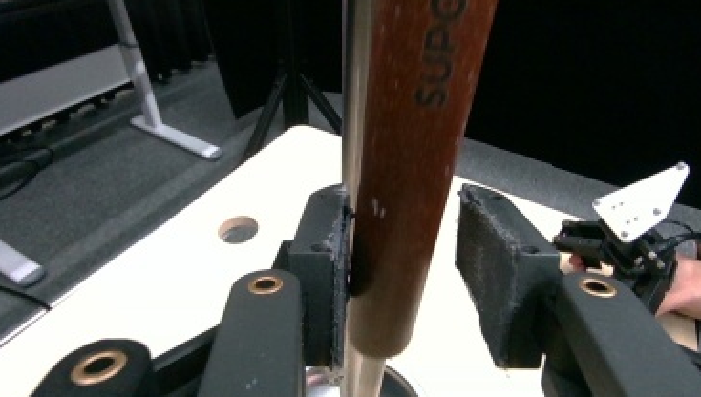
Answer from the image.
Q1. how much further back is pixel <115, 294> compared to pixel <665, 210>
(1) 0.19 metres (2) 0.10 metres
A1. (2)

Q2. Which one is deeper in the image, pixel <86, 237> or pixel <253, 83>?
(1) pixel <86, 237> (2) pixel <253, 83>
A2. (2)

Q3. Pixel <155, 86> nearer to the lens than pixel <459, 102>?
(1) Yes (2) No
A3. (2)

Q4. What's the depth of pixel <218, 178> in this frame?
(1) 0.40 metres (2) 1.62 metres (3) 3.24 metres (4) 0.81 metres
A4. (2)

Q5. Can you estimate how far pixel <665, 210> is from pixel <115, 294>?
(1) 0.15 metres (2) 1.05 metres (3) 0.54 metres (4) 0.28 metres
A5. (3)

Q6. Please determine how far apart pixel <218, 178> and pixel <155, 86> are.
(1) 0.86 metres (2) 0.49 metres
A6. (1)

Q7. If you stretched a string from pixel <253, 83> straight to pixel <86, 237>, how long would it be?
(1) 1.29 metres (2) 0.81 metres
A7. (2)

